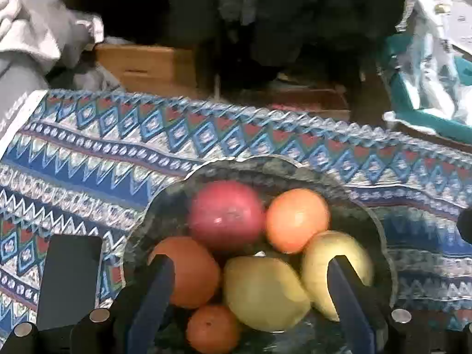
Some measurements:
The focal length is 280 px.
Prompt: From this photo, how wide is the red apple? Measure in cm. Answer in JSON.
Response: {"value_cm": 6.9}

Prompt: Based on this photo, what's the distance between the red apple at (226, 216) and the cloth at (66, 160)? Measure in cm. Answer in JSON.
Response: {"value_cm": 23.4}

